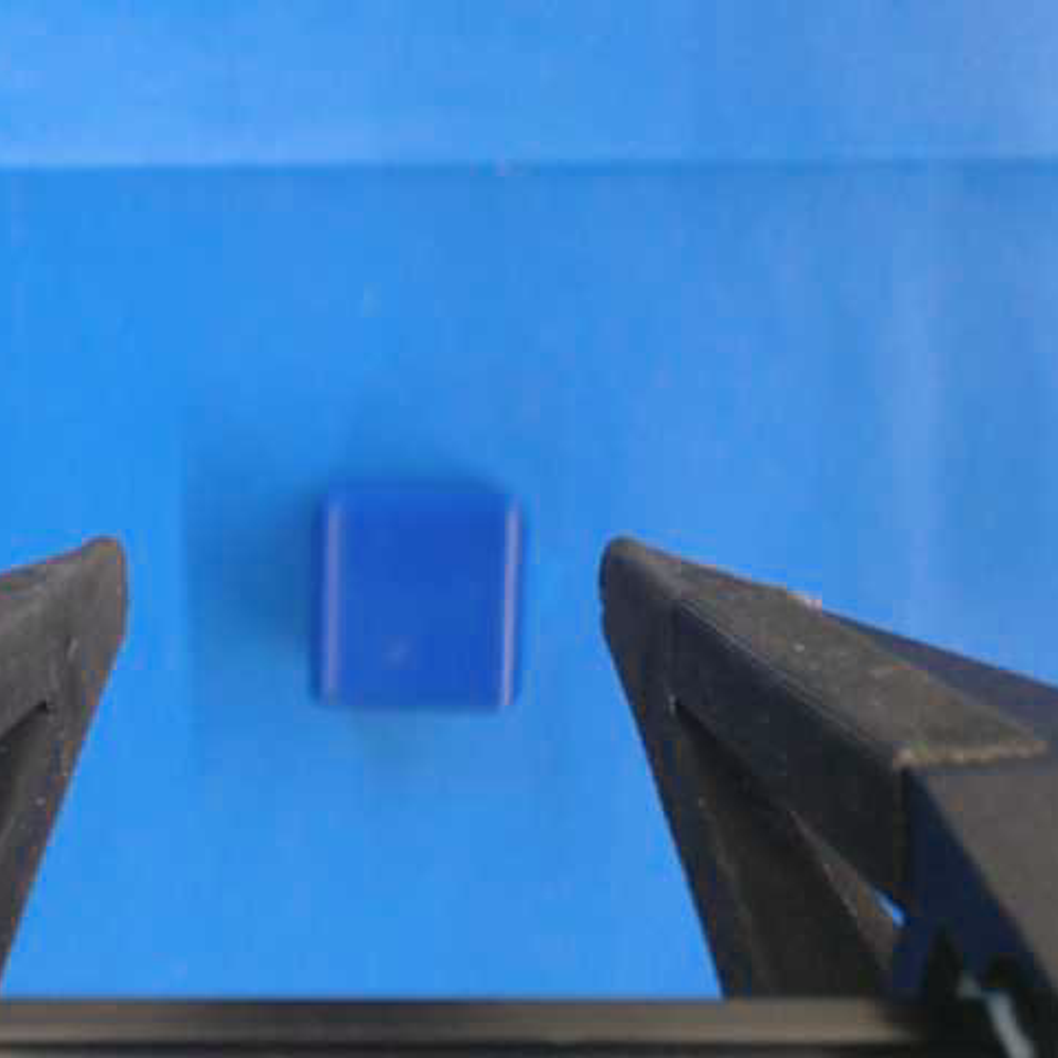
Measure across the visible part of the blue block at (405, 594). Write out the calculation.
True size ≈ 4.0 cm
Edge pixels: (310, 592), (520, 597)
Apparent size = √((520 − 310)² + (597 − 592)²) = 210 px
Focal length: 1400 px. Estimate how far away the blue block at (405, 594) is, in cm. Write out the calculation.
Distance = focal length × true size / apparent size = 1400 × 4.0 / 210 = 26.7 cm
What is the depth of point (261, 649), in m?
0.303
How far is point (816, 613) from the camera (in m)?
0.128
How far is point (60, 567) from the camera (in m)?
0.148
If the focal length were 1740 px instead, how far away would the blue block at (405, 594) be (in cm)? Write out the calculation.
Distance = focal length × true size / apparent size = 1740 × 4.0 / 210 = 33.1 cm
